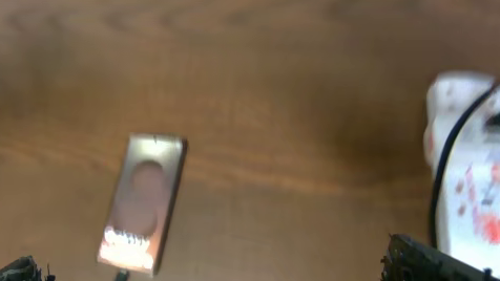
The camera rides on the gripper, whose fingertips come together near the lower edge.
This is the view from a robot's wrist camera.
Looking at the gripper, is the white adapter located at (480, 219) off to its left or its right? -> right
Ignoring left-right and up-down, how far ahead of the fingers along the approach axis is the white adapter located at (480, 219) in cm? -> 18.8
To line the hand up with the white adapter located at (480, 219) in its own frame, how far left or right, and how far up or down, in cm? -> right by 25.8 and down by 11.6
